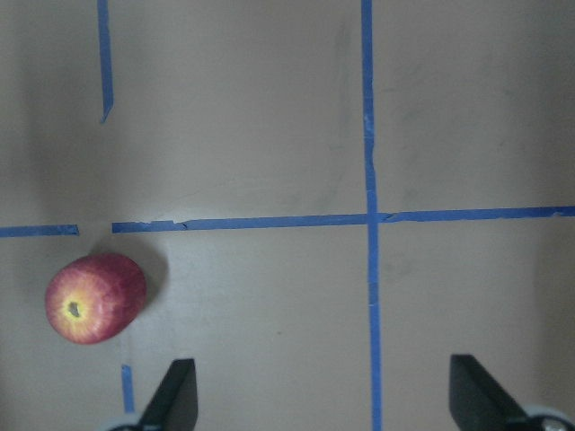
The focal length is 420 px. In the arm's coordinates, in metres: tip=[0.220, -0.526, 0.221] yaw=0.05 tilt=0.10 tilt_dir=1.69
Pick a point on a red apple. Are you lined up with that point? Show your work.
Red apple: pixel (96, 294)
Spot straight below the gripper: (304, 271)
Offset right in the picture ≈ -0.172 m
Offset up in the picture ≈ -0.005 m
Picture right, in the arm's axes = (cos(yaw), sin(yaw)) = (cos(0.05), sin(0.05)) = (0.999, 0.050)
Picture up, in the arm's axes = (-sin(yaw), cos(yaw)) = (-0.050, 0.999)
Move = offset right × picture right + offset up × picture up = -0.172 × (0.999, 0.050) + (-0.005) × (-0.050, 0.999) = (-0.172, -0.014) m
New position = tip + move = (0.220, -0.526) + (-0.172, -0.014) = (0.048, -0.540) m
Length of the move = √((-0.172)² + (-0.014)²) = 0.173 m
Lined up (within 0.02 m)? 0.173 ≥ 0.02, so no
